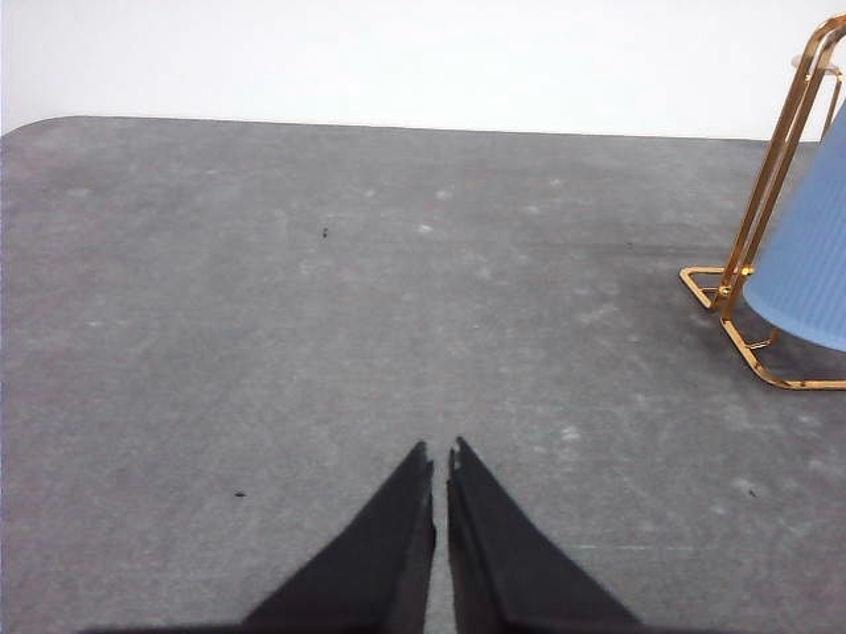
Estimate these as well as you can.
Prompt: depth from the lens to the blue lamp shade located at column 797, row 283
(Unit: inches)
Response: approximately 11.4 inches

